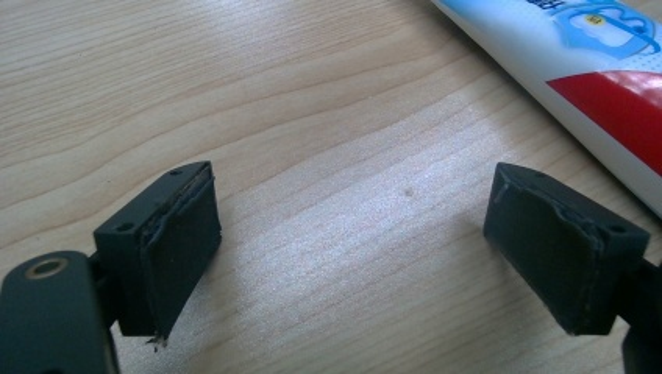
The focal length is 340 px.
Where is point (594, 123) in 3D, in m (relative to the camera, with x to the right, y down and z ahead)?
(0.080, -0.019, 0.103)

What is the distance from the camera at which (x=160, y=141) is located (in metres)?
0.118

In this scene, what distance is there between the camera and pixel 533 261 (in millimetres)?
77

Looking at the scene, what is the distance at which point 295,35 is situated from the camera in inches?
5.47

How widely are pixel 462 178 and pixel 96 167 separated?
12.3cm

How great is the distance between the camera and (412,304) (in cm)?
9.7

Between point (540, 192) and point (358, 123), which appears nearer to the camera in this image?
point (540, 192)

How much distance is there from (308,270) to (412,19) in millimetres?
114

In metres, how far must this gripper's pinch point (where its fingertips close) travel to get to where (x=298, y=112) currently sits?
0.038

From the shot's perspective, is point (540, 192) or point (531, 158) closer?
point (540, 192)

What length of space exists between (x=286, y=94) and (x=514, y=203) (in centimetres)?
8.5

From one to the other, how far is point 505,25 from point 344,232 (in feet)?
0.290

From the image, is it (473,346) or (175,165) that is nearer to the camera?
(473,346)

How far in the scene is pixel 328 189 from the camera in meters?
0.111

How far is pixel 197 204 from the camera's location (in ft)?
0.269

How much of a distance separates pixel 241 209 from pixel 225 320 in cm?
3.3

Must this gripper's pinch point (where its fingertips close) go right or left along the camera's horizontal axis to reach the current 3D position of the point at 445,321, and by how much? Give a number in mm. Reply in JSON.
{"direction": "right", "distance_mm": 23}

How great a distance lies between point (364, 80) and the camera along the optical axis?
13.0cm

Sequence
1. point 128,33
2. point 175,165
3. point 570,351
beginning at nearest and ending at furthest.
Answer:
point 570,351
point 175,165
point 128,33

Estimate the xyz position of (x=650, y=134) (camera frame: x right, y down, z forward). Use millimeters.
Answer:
(89, -15, 94)

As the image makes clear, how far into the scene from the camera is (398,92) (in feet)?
0.419

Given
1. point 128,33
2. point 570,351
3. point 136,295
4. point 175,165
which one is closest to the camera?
point 136,295

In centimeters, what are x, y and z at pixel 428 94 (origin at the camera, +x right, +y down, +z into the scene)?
(3.7, -3.5, 12.8)

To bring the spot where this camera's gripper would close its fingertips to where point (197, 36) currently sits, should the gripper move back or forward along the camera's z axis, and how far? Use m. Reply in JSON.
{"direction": "forward", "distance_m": 0.026}

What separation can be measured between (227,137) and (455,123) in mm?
82

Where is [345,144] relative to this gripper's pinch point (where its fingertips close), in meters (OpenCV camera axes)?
(-0.005, -0.017, 0.007)

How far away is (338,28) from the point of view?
0.462 ft
